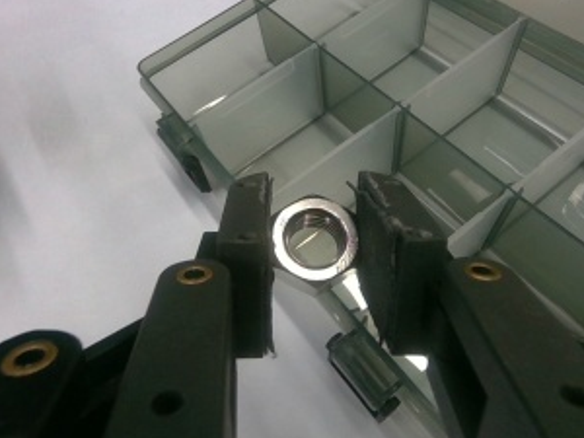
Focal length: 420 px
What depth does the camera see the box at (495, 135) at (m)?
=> 0.189
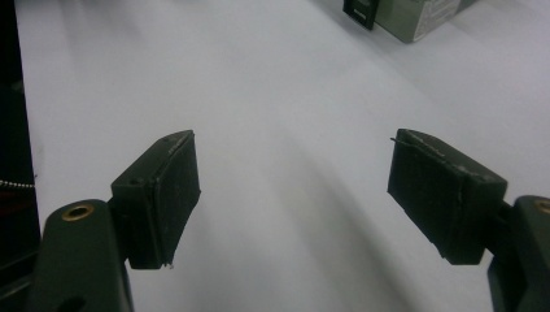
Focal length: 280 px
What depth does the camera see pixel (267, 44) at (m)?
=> 0.200
